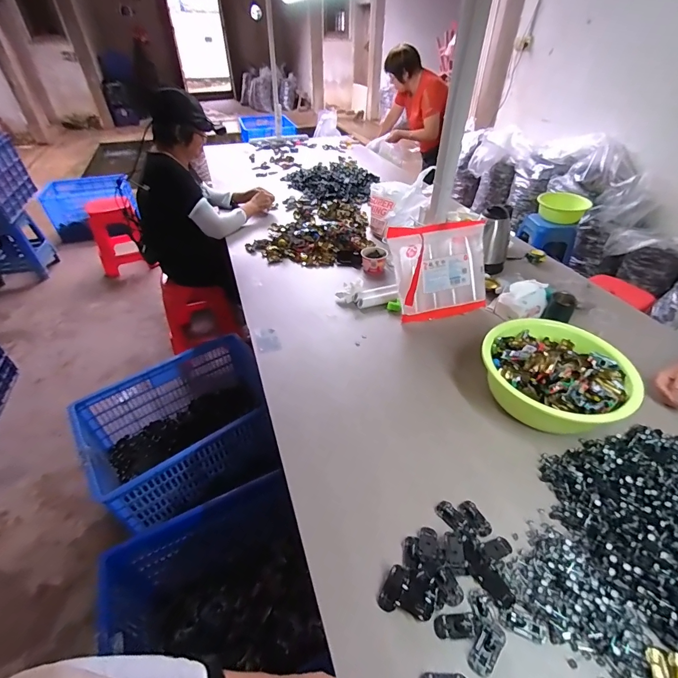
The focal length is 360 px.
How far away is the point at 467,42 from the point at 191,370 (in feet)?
4.625

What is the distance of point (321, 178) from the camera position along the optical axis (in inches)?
76.73

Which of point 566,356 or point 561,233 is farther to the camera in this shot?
point 561,233

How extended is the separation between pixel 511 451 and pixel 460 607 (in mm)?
332

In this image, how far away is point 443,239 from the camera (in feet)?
3.523

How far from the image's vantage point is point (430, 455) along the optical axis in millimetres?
776

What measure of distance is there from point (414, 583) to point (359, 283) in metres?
0.823

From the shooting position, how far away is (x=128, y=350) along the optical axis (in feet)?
6.579

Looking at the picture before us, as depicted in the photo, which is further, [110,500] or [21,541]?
[21,541]

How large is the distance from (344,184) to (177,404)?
1376 millimetres

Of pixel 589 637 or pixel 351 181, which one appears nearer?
pixel 589 637

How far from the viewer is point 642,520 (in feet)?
2.138

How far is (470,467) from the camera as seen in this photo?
29.48 inches

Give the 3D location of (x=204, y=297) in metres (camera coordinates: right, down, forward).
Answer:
(-0.788, -0.241, 2.102)

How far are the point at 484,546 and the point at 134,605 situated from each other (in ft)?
3.193

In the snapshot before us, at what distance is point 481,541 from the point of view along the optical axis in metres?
0.635

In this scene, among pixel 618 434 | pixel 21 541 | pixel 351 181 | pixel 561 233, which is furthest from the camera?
pixel 561 233

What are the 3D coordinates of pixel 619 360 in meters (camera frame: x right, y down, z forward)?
(0.647, 0.050, 0.830)

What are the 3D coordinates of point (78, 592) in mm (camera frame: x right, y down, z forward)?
(-869, 846, 1198)

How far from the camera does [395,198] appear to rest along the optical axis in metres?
1.471

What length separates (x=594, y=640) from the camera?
0.534 m

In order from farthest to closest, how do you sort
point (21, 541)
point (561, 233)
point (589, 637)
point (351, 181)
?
point (561, 233) → point (351, 181) → point (21, 541) → point (589, 637)

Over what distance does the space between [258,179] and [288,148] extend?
62.7 cm
